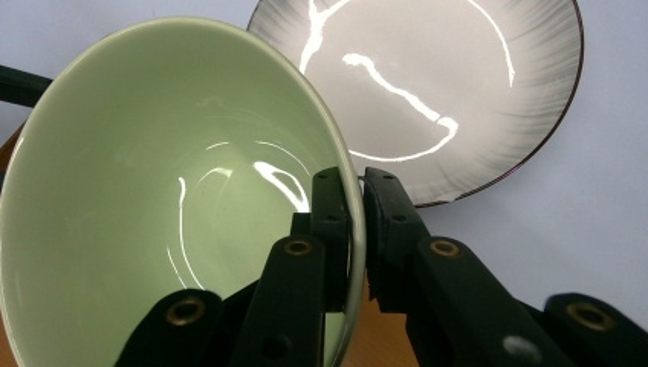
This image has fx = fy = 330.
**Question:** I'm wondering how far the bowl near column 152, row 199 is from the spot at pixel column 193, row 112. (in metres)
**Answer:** About 0.054 metres

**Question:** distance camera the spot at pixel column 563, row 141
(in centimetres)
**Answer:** About 18.4 centimetres

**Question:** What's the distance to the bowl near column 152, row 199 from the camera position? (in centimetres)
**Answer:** About 17.3 centimetres

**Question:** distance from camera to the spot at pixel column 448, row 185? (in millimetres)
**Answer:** About 171 millimetres

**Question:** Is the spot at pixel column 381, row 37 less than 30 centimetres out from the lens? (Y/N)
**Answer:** Y

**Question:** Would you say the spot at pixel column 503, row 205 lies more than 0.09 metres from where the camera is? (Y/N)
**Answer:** Y

